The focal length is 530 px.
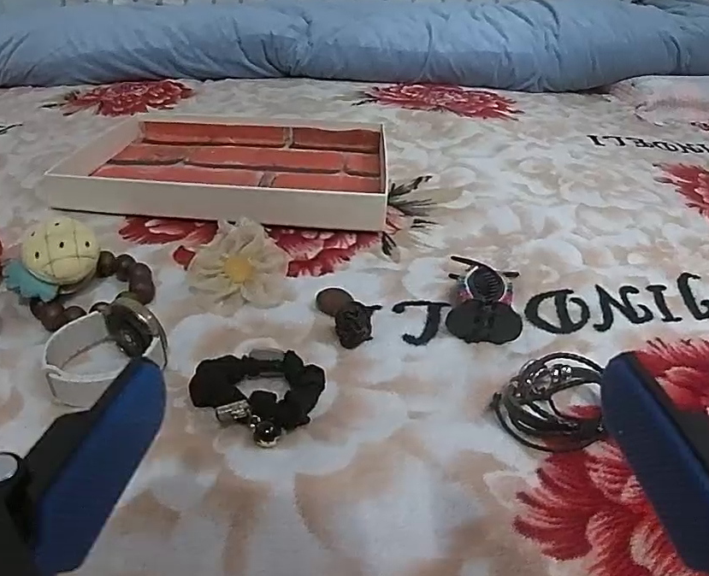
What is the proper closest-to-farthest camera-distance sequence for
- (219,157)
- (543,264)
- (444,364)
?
1. (444,364)
2. (543,264)
3. (219,157)

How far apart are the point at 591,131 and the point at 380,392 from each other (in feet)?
2.21

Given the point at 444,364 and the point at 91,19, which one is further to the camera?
the point at 91,19

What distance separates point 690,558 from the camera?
0.217 ft

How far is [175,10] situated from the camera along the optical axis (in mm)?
1005

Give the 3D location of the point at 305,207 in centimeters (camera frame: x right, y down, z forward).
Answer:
(-4.1, -6.8, 44.1)

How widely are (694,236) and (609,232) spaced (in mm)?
101

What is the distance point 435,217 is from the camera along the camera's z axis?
1.601 ft

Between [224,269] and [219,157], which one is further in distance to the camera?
[219,157]

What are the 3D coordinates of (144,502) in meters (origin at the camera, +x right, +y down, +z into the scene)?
(-0.089, 0.094, 0.200)

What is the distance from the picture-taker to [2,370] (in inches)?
10.56

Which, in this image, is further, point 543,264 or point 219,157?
point 219,157

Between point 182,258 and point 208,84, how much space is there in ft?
2.28

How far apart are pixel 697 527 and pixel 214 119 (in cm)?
66.7

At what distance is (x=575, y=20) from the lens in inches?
37.36

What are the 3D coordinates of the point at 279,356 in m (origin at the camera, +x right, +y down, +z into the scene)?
(-0.044, 0.041, 0.307)

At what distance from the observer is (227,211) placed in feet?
1.47

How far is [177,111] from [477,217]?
1.806 ft

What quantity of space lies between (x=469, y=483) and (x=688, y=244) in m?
0.36

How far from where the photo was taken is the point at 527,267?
40.0 centimetres

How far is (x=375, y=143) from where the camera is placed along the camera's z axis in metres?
0.65

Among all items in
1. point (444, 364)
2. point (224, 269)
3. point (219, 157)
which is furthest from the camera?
point (219, 157)

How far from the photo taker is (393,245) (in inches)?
17.40
